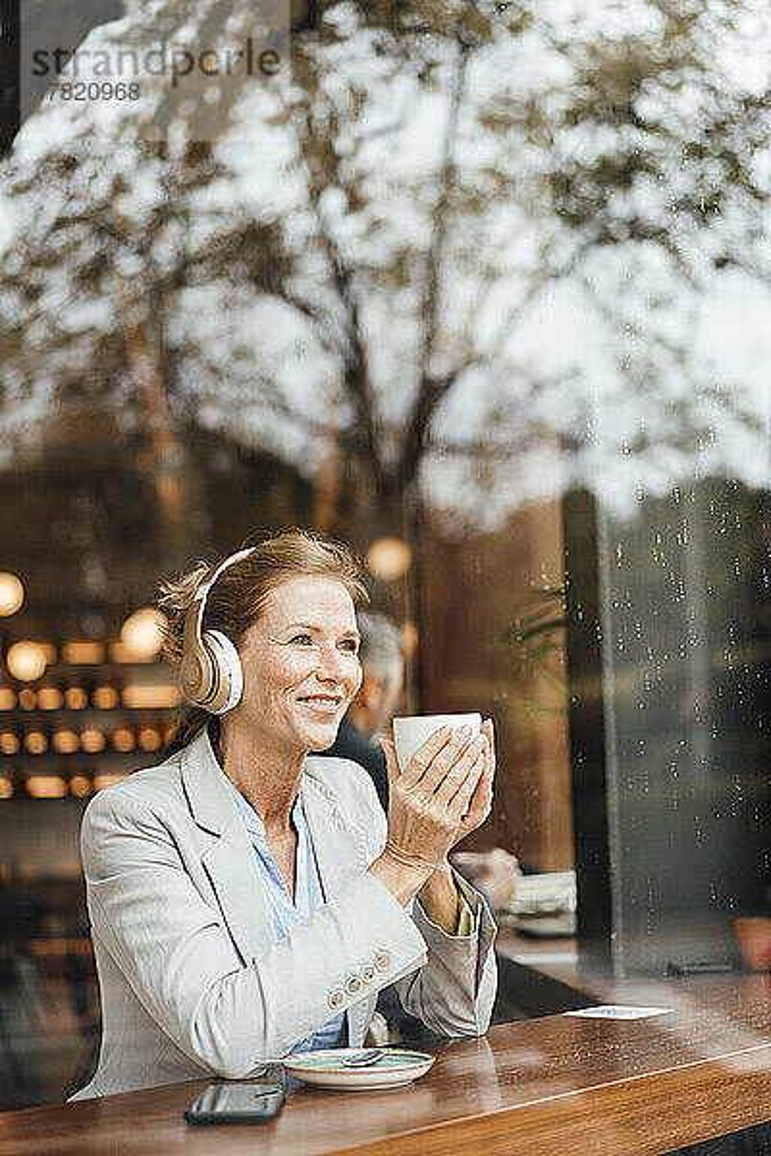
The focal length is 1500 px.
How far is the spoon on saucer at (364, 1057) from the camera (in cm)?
169.6
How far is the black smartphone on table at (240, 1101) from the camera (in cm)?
152.7
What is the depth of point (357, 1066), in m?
1.629
